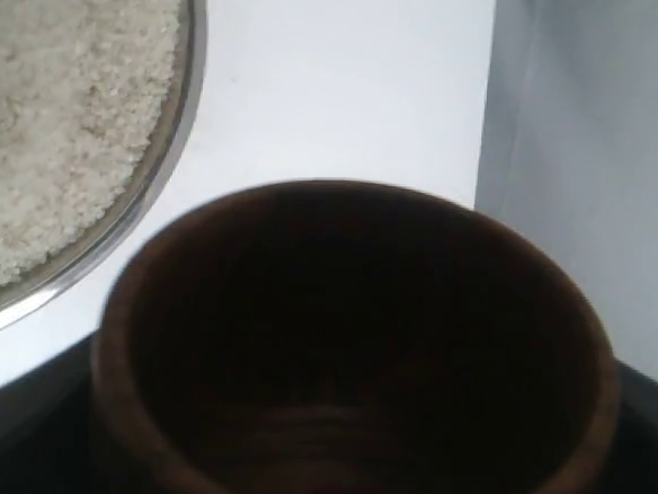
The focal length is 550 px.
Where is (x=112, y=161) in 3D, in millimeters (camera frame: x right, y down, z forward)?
(-86, -34, 220)

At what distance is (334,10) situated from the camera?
325 mm

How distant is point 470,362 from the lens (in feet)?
0.37

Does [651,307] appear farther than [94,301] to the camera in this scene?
Yes

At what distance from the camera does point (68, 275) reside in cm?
21.8

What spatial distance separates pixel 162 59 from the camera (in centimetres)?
22.1

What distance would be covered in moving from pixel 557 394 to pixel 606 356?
1.2 centimetres

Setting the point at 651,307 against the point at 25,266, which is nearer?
the point at 25,266

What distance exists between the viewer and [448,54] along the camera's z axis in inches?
16.65

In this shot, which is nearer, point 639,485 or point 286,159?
point 639,485

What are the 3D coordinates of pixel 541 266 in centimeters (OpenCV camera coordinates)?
(3.7, 0.3, 9.9)

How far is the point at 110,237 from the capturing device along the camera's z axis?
22.1 cm

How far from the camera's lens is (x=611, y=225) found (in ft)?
1.79

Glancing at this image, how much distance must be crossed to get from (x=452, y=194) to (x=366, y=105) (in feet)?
0.47

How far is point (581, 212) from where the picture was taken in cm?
56.6

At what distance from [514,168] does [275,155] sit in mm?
379

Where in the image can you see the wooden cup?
(355, 342)

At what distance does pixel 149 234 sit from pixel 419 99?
0.762 ft
